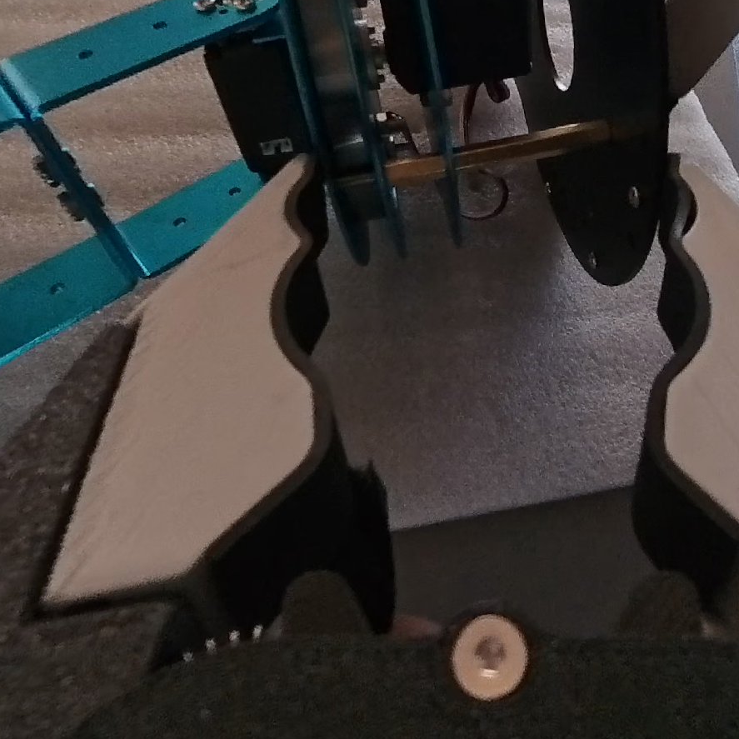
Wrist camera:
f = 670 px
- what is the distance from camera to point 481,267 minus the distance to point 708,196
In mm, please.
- How much farther point 481,267 is than point 708,196 from the camera: 128 millimetres.
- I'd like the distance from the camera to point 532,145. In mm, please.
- Seen from the camera, point 532,145 lies at a depth of 146 millimetres.
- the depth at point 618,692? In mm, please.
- From the lens, point 618,692 is about 53 millimetres away.
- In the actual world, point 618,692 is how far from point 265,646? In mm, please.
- Straight-line distance, point 618,692 to point 265,646: 27 millimetres.
